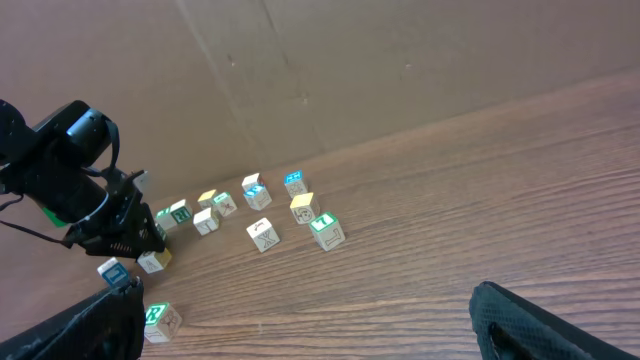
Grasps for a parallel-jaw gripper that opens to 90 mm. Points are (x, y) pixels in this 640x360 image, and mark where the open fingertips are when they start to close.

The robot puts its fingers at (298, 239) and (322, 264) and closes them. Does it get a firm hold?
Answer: No

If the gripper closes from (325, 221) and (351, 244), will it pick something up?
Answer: Yes

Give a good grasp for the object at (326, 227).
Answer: [[317, 260], [339, 217]]

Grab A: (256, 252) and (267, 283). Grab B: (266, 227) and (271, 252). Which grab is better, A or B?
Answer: B

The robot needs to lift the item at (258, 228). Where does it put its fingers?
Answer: [[249, 250], [282, 229]]

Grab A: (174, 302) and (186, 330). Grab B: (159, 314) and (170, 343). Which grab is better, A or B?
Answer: B

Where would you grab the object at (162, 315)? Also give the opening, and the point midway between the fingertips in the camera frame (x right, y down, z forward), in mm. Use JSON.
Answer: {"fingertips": [[148, 356], [178, 301]], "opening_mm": 71, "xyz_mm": [-177, 172, 374]}

